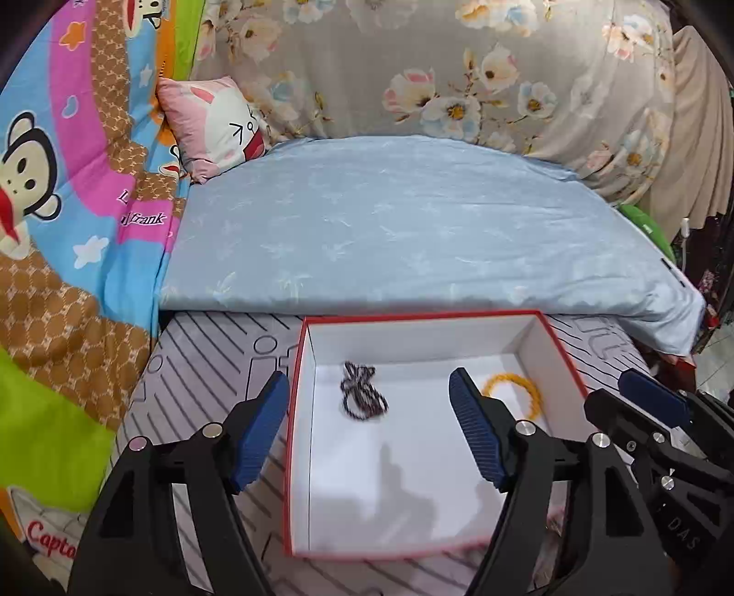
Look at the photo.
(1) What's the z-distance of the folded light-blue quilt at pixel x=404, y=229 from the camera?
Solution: approximately 16.3in
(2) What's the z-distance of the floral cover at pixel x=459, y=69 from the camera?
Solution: approximately 26.2in
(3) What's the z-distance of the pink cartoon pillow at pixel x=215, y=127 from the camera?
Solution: approximately 23.0in
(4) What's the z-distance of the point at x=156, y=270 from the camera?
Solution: approximately 12.0in
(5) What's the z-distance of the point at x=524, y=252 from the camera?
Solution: approximately 15.2in
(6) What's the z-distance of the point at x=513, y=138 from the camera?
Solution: approximately 33.3in
